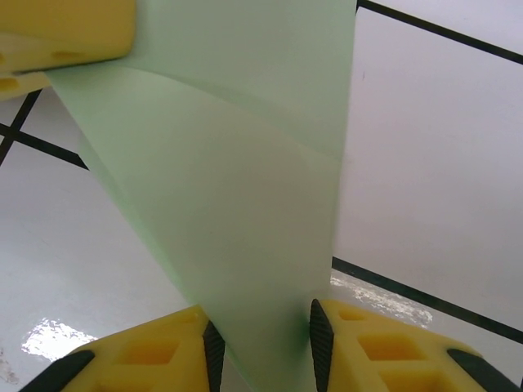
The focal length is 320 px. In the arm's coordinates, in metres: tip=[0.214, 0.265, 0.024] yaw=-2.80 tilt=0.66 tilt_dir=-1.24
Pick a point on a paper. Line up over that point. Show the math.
Paper: at (215, 151)
Spot straight below the gripper: (268, 312)
Gap right in the picture ≈ -0.017 m
Gap up in the picture ≈ 0.054 m
Picture right, in the arm's axes = (cos(yaw), sin(yaw)) = (cos(-2.80), sin(-2.80)) = (-0.942, -0.335)
Picture up, in the arm's axes = (-sin(yaw), cos(yaw)) = (0.335, -0.942)
Move = gap right × picture right + gap up × picture up = -0.017 × (-0.942, -0.335) + 0.054 × (0.335, -0.942) = (0.034, -0.045) m
New position = tip + move = (0.214, 0.265) + (0.034, -0.045) = (0.248, 0.220) m
Length of the move = √(0.034² + (-0.045)²) = 0.056 m
Lined up already (within 0.02 m)? 0.056 ≥ 0.02, so no
